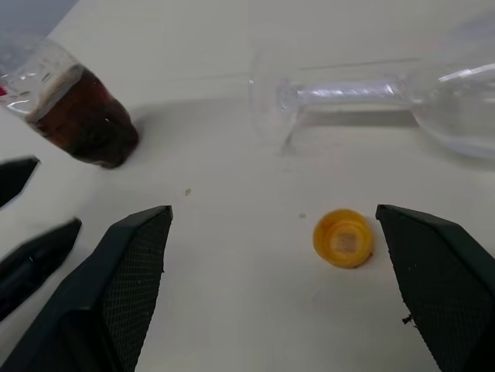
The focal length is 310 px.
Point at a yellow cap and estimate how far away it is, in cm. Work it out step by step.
Location: (343, 235)
Edges: (313, 238), (372, 238)
Size in pixels = 372 - 313 = 59 px
Real size ~ 3.1 cm
Depth = focal length * real size / size in pixels = 310 * 3.1 / 59 = 16.3 cm
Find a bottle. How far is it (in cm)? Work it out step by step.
Location: (49, 89)
Edges: (37, 131), (85, 67)
Size in pixels = sqrt((85 - 37)**2 + (131 - 67)**2) = 80 px
Real size ~ 6.7 cm
Depth = focal length * real size / size in pixels = 310 * 6.7 / 80 = 26.0 cm
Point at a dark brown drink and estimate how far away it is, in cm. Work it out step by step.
Location: (78, 115)
Edges: (50, 90), (128, 154)
Size in pixels = sqrt((128 - 50)**2 + (154 - 90)**2) = 101 px
Real size ~ 8.5 cm
Depth = focal length * real size / size in pixels = 310 * 8.5 / 101 = 26.1 cm
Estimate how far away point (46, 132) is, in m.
0.255
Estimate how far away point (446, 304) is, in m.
0.069
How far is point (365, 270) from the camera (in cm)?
16.5
